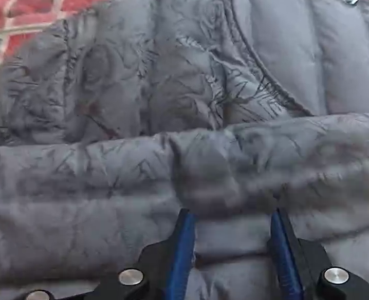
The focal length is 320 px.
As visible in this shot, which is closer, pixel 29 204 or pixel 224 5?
pixel 29 204

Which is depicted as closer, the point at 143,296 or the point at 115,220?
the point at 143,296

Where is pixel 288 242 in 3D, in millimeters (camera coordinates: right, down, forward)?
(32, 30, 94)

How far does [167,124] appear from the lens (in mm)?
150

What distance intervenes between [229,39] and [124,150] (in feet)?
0.270

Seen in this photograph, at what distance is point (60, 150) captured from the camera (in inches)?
5.57

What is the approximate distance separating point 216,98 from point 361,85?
81 millimetres

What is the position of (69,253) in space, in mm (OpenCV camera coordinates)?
(-49, 43, 122)

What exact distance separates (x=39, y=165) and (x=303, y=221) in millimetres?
119

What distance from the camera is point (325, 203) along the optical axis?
119 millimetres

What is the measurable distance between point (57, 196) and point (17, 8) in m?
0.167

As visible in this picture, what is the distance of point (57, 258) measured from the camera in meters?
0.122

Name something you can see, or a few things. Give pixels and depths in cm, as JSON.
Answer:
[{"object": "jacket", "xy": [210, 176], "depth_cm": 12.6}]

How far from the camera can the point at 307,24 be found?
0.556ft

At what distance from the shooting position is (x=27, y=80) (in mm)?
167

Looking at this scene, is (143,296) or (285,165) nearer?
(143,296)

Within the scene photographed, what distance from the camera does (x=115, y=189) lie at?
0.132m

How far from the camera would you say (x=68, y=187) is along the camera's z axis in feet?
0.438
